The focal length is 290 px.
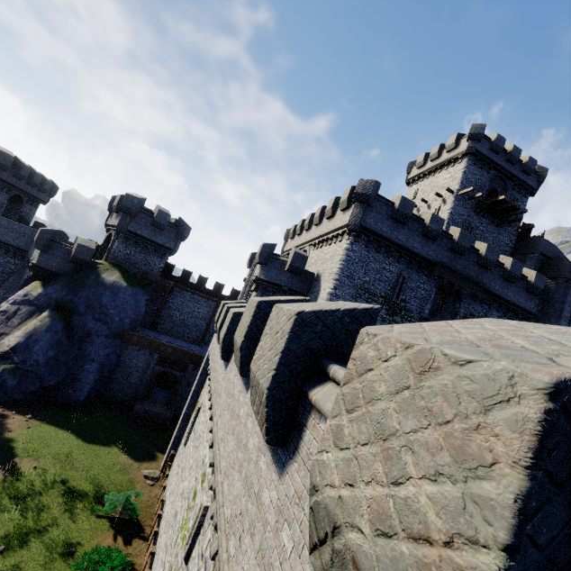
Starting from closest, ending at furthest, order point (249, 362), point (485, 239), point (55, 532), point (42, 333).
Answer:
point (249, 362)
point (55, 532)
point (42, 333)
point (485, 239)

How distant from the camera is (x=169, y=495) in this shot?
14.2 m

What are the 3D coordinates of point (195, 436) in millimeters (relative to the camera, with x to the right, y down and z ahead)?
(-4288, 7230, 13817)

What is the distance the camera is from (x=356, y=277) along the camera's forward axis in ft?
71.2

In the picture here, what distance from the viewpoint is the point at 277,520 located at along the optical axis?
3.32 metres

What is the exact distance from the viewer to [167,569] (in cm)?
909

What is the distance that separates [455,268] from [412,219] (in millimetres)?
5622

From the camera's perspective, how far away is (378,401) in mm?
1789

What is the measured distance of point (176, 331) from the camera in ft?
106

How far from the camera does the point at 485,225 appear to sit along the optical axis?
32206 mm

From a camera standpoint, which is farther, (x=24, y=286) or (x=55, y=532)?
(x=24, y=286)

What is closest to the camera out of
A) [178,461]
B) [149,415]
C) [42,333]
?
[178,461]

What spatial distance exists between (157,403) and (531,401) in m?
28.7

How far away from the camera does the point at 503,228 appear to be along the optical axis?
32916 millimetres

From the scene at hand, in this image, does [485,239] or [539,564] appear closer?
[539,564]

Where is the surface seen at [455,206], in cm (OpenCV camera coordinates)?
(1836, -851, 3110)

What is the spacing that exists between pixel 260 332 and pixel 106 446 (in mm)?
18426

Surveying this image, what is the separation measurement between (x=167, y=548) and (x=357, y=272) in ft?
59.6

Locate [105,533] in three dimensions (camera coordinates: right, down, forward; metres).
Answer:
(-8.12, 11.23, 13.06)

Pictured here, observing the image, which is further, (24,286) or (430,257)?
(24,286)

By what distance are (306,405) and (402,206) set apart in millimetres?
21258

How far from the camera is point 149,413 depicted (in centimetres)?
2338

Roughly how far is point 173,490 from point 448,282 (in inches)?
931
